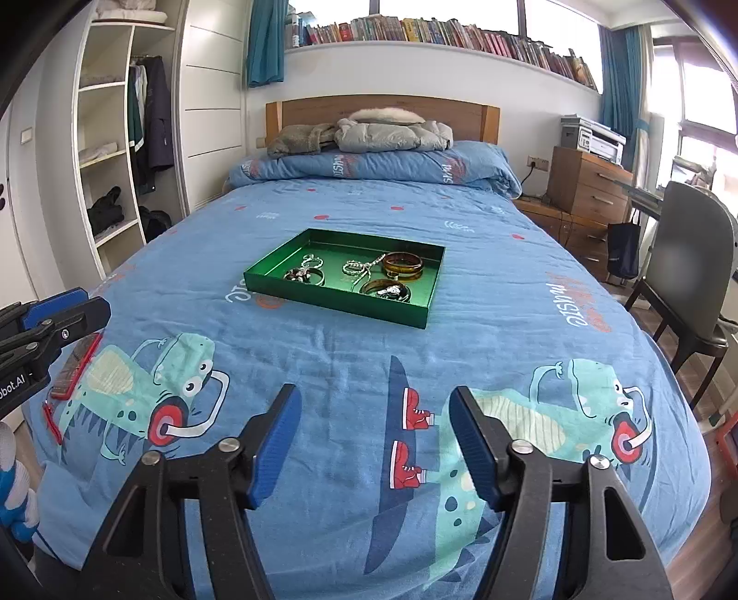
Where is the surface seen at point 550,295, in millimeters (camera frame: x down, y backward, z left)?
(-37, -465, -329)

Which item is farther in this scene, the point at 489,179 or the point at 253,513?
the point at 489,179

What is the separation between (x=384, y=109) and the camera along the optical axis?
1276 millimetres

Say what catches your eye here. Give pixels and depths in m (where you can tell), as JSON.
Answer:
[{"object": "silver chain", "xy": [356, 268]}, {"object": "shallow green tray", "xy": [265, 280], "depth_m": 0.423}, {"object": "dark charm", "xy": [304, 275]}, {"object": "amber bangle", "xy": [403, 264]}, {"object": "red phone", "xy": [76, 367]}]

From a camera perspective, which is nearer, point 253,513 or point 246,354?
point 253,513

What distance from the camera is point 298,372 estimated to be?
12.38 inches

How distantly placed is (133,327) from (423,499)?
20.15 inches

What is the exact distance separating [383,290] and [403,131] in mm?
1190

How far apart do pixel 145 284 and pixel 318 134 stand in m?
1.189

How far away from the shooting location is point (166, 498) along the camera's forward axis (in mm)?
49

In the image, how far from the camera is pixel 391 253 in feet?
1.739

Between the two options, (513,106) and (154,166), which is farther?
(513,106)

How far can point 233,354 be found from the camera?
1.095ft

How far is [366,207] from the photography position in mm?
866

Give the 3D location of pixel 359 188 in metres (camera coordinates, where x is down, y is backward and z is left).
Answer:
(-0.539, -1.125, 0.071)

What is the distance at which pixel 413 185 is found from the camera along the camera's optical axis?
1232 millimetres

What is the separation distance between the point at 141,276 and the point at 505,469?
76.6 centimetres

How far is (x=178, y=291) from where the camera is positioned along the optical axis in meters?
0.447
